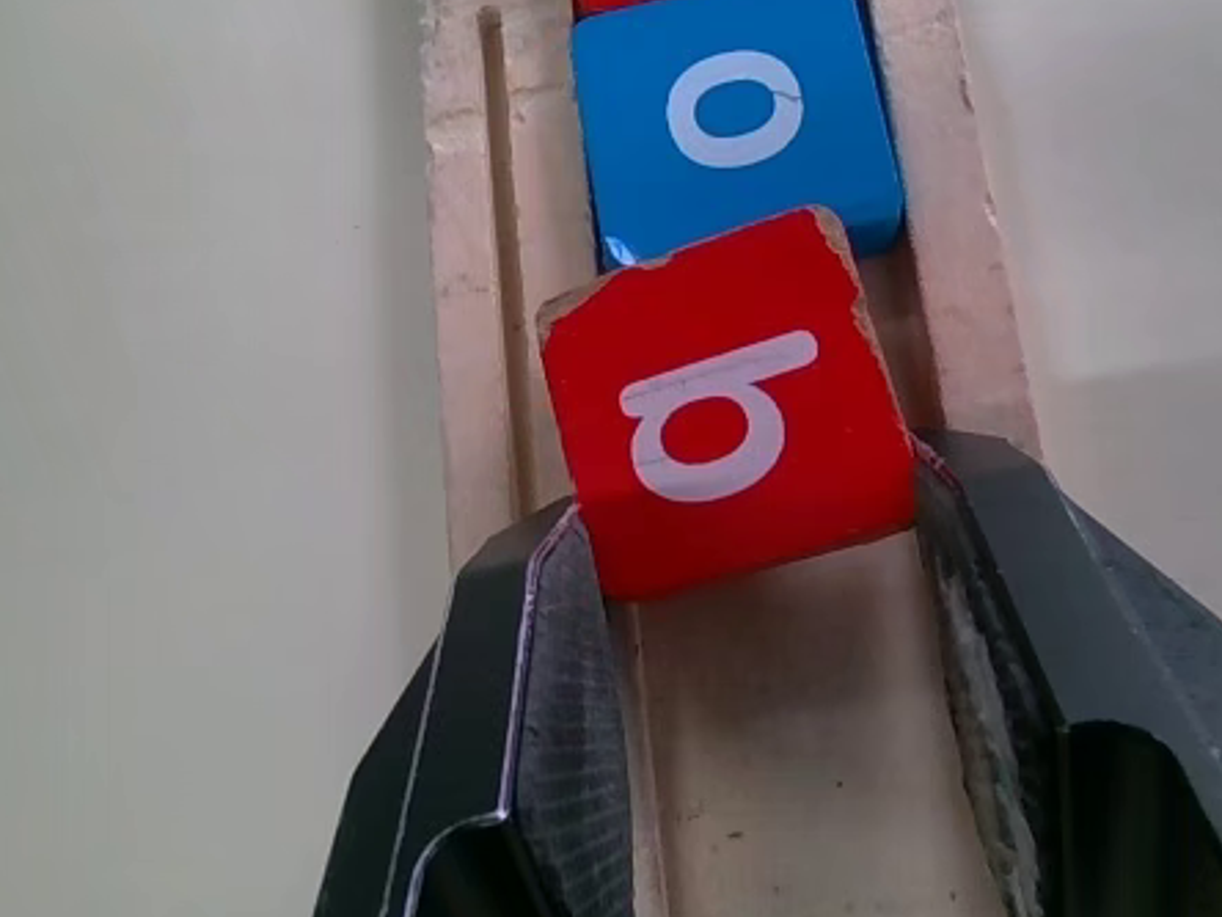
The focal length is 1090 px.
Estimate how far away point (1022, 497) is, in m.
0.078
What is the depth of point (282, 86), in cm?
12.5
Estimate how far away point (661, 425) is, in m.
0.094
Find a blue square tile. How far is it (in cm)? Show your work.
Location: (730, 100)
Endpoints: (588, 148), (879, 102)
Size in pixels = √((879 − 588)² + (148 − 102)²) = 295 px
Real size ≈ 3.0 cm
Depth = focal length × real size / size in pixels = 1090 × 3.0 / 295 = 11.1 cm
